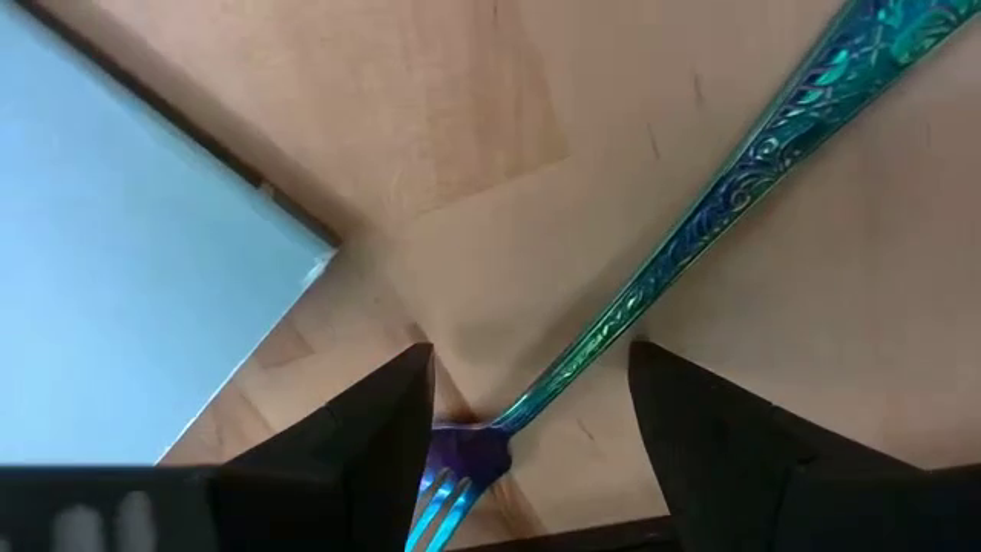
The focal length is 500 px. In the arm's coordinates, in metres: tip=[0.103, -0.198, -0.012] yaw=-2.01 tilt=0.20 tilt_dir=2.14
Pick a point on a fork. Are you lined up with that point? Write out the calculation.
Fork: pixel (880, 32)
Spot straight below the gripper: (540, 352)
Offset right in the picture ≈ 0.049 m
Offset up in the picture ≈ 0.066 m
Picture right, in the arm's axes = (cos(yaw), sin(yaw)) = (cos(-2.01), sin(-2.01)) = (-0.425, -0.905)
Picture up, in the arm's axes = (-sin(yaw), cos(yaw)) = (0.905, -0.425)
Move = offset right × picture right + offset up × picture up = 0.049 × (-0.425, -0.905) + 0.066 × (0.905, -0.425) = (0.039, -0.072) m
Target = tip + move = (0.103, -0.198) + (0.039, -0.072) = (0.142, -0.270) m
Length of the move = √(0.039² + (-0.072)²) = 0.082 m
Lined up (within 0.02 m)? 0.082 ≥ 0.02, so no
